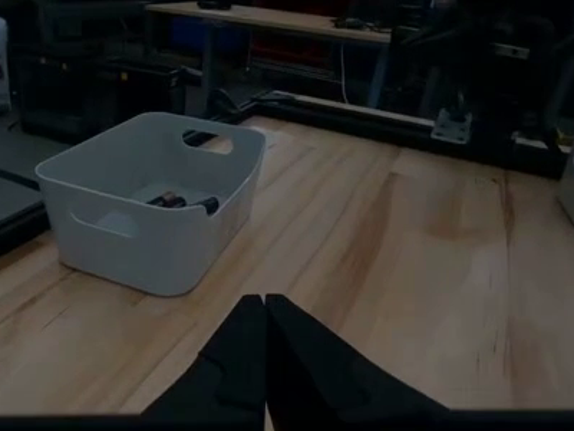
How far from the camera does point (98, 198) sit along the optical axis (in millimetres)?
316

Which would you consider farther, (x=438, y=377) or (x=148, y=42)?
(x=148, y=42)

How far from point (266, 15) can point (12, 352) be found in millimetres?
3123

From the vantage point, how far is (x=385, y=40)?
2.607m

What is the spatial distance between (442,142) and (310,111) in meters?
0.216

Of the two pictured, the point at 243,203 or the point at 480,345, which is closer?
the point at 480,345

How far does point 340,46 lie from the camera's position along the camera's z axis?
121.97 inches

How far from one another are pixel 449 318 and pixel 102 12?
3682 millimetres

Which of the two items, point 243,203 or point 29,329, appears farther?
point 243,203

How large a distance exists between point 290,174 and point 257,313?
0.508 metres

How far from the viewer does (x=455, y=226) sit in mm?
525

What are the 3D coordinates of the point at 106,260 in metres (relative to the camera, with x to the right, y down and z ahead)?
(-0.139, 0.035, 0.343)

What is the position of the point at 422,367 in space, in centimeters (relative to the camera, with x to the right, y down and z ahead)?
(9.2, 10.4, 32.9)

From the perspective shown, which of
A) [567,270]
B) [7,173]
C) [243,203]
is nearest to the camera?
[243,203]

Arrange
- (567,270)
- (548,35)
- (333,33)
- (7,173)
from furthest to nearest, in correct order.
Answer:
(333,33) → (7,173) → (548,35) → (567,270)

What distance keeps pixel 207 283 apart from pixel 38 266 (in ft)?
0.465

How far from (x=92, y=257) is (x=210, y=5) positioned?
126.93 inches

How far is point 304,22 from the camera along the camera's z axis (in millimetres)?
2903

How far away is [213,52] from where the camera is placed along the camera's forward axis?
3369 mm

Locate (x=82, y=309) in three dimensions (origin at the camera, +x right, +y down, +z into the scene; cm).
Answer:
(-15.1, 6.9, 32.4)

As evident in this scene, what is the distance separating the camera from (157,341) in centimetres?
31.0

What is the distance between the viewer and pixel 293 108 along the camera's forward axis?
2.653 ft

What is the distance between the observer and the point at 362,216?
0.518m
